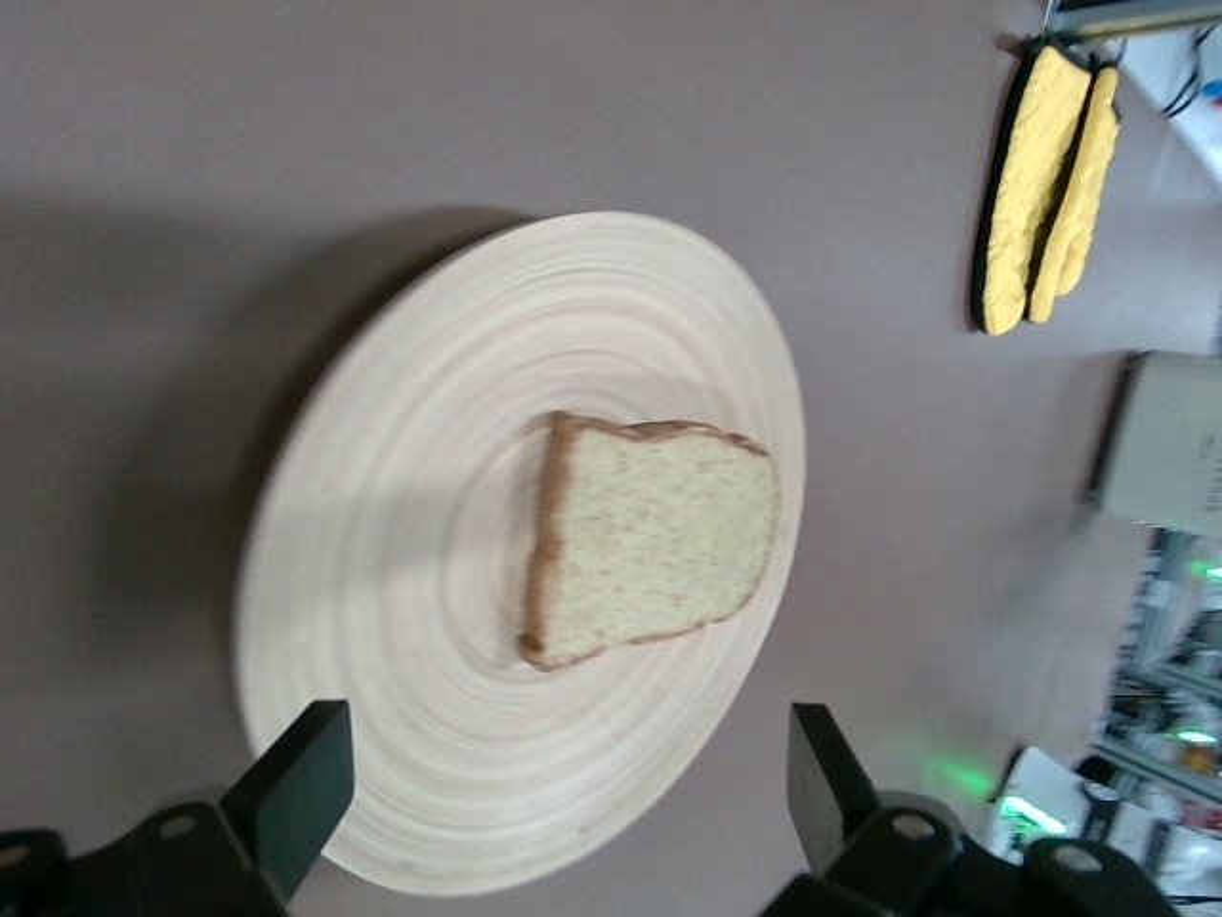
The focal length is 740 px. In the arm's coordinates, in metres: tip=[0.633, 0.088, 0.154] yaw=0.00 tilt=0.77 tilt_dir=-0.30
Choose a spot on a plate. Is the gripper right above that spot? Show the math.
Plate: at (392, 535)
Spot straight below the gripper: (332, 571)
Gap right in the image ≈ 0.026 m
Gap up in the image ≈ 0.004 m
Image right, in the arm's axes = (cos(yaw), sin(yaw)) = (cos(0.00), sin(0.00)) = (1.000, 0.000)
Image up, in the arm's axes = (-sin(yaw), cos(yaw)) = (0.000, 1.000)
Move = gap right * image right + gap up * image up = 0.026 * (1.000, 0.000) + 0.004 * (0.000, 1.000) = (0.026, 0.004) m
Target = tip + move = (0.633, 0.088) + (0.026, 0.004) = (0.659, 0.092) m
Length of the move = sqrt(0.026^2 + 0.004^2) = 0.026 m
Lined up (within 0.02 m)? 0.026 >= 0.02, so no
